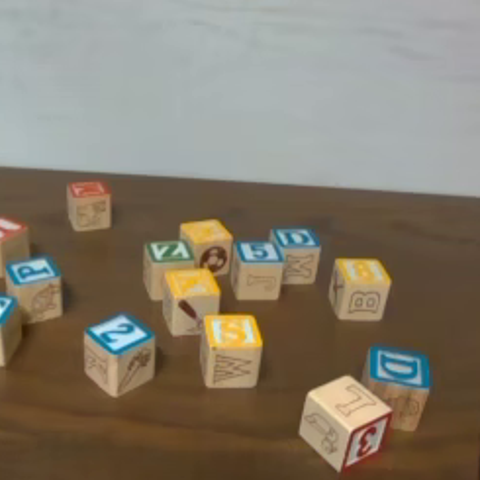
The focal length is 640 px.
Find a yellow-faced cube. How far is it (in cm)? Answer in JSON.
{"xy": [361, 283], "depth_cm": 40.5}
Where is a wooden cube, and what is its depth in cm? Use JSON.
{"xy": [343, 430], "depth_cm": 30.1}
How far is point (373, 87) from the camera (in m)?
0.561
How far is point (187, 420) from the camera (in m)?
0.340
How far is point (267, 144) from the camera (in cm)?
59.5
